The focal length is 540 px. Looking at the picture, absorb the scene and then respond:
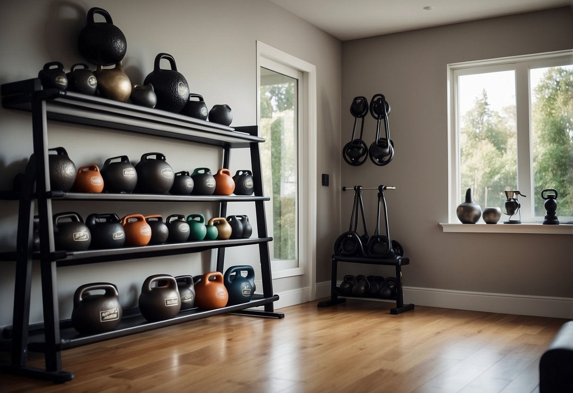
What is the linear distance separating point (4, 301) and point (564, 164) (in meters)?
4.23

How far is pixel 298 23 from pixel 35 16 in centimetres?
259

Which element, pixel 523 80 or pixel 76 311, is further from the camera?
pixel 523 80

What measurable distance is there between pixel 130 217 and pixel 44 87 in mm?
821

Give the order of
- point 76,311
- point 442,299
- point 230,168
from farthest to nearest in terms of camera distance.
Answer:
point 442,299 > point 230,168 > point 76,311

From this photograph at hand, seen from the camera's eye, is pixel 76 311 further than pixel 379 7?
No

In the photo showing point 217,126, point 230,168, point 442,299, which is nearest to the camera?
point 217,126

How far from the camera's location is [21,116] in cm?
269

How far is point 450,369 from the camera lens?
105 inches

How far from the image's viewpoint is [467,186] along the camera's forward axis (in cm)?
492

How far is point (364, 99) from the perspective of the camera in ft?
16.4

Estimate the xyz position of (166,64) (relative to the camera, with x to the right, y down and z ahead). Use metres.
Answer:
(-0.79, -0.88, 3.56)

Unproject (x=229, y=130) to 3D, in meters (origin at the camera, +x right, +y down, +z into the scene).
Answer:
(-0.38, -0.44, 3.55)

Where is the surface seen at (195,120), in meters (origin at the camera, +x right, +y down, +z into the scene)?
(-0.55, -0.46, 3.23)

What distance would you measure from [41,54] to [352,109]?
294cm

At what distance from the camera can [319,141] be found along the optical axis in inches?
201

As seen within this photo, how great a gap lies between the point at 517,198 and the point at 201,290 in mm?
2866

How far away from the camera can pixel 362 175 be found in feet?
17.5

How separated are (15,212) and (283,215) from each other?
2.45 metres

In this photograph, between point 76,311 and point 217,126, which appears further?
point 217,126

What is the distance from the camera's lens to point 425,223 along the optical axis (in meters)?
4.98

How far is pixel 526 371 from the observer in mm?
2666

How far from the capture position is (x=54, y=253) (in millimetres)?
2420
